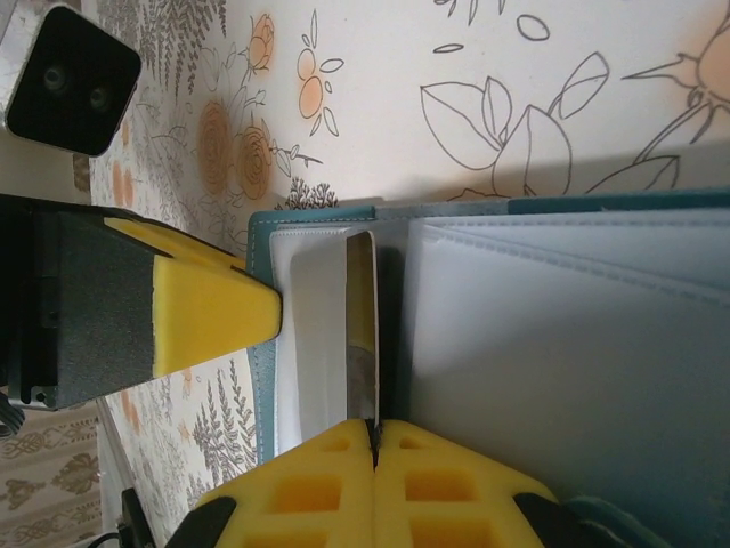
Does the gap between the lens and point (x=491, y=113) exceed 3.9 centimetres?
A: Yes
B: No
A: Yes
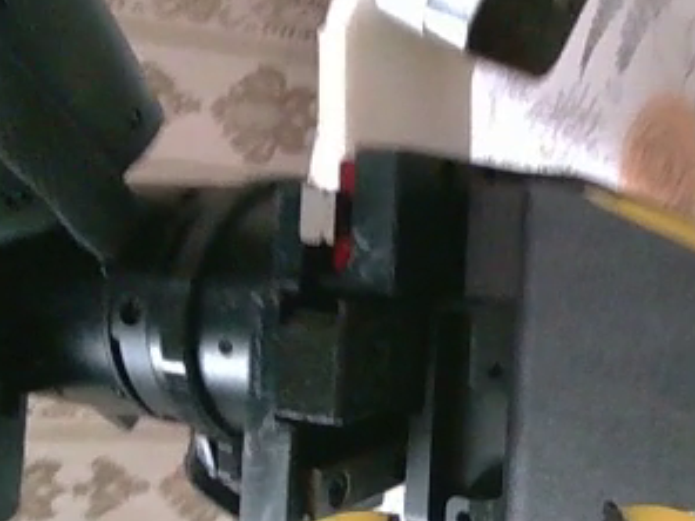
Does the gap between the lens and point (x=548, y=259) exceed 25 centimetres?
A: No
B: Yes
A: No
